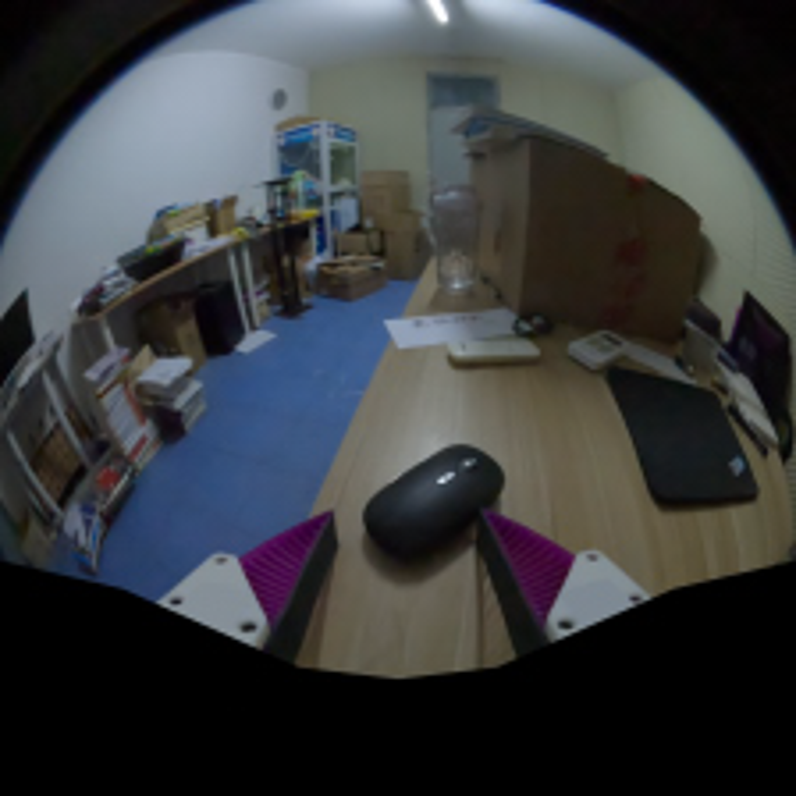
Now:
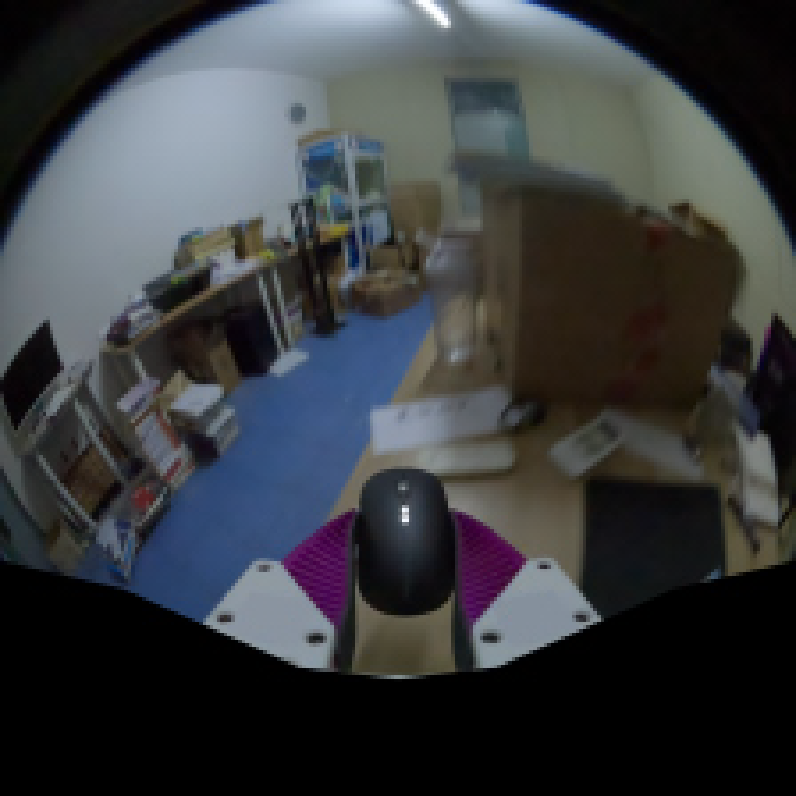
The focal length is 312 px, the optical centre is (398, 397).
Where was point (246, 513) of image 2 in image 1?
[217, 488]
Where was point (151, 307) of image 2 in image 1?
[124, 275]
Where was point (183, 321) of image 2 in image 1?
[151, 298]
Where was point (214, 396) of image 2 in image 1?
[183, 367]
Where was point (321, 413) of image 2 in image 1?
[291, 387]
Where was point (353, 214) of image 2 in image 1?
[324, 200]
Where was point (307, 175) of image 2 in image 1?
[281, 160]
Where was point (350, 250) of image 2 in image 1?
[317, 235]
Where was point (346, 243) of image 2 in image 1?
[314, 228]
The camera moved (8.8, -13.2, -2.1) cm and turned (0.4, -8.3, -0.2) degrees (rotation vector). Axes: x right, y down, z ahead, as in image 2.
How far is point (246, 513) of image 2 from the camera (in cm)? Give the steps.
Same point in image 1: (217, 488)
Lens distortion: too large to triangulate
Estimated depth: about 114.7 cm
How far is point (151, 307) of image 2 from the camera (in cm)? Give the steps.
Same point in image 1: (124, 275)
Lens distortion: too large to triangulate
Estimated depth: about 118.0 cm
